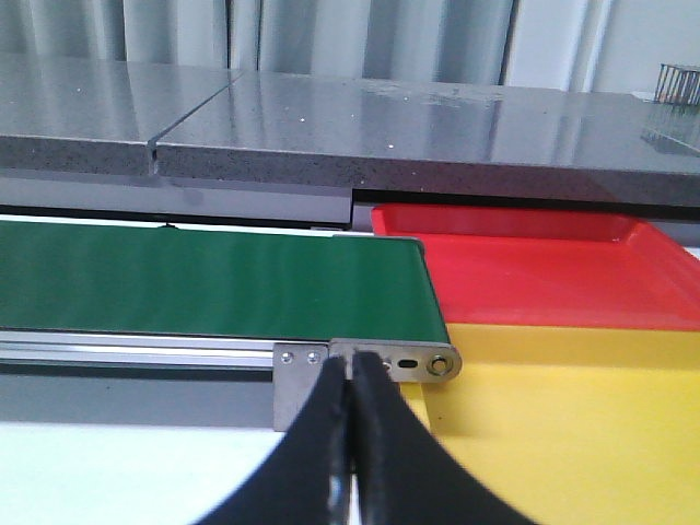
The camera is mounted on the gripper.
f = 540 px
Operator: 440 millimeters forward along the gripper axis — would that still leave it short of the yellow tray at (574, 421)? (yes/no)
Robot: No
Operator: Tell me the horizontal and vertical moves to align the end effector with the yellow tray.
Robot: Right by 149 millimeters, down by 166 millimeters
